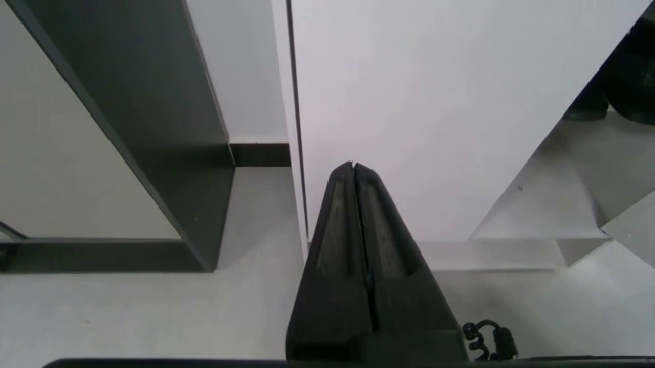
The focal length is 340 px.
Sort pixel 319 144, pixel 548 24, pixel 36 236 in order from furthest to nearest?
pixel 36 236 → pixel 319 144 → pixel 548 24

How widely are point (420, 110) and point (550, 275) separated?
0.492m

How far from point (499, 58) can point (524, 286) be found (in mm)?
478

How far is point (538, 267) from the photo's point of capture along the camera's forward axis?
0.573 meters

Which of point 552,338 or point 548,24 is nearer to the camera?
point 548,24

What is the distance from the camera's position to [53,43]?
234 millimetres

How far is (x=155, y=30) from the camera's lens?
37.1 centimetres

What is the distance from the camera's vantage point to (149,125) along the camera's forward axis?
363 mm

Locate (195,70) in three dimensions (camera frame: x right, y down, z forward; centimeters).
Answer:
(-19.2, -17.5, 48.8)

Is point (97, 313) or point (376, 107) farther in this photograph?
point (97, 313)

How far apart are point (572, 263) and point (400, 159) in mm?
438

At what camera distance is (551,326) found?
54.2 cm

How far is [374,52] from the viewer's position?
236 millimetres

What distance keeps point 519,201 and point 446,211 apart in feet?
0.597

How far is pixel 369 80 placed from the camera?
0.254 metres

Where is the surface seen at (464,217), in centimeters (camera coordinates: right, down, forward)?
(17.1, 3.5, 41.7)

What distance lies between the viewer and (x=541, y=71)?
247 millimetres

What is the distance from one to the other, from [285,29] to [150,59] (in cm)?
21.7

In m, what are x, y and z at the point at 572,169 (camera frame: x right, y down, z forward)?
(0.397, -0.032, 0.537)

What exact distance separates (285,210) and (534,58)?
1.607 ft

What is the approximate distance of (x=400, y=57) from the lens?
0.784 ft

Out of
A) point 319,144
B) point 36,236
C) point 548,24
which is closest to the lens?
point 548,24
